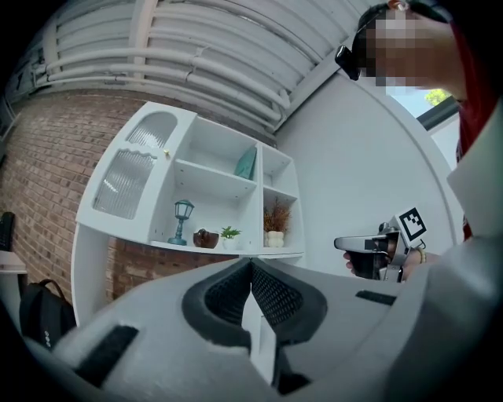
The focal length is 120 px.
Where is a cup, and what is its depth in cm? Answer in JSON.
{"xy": [207, 239], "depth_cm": 40.0}
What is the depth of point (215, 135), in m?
0.655
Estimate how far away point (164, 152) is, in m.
0.377
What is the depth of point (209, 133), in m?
0.635
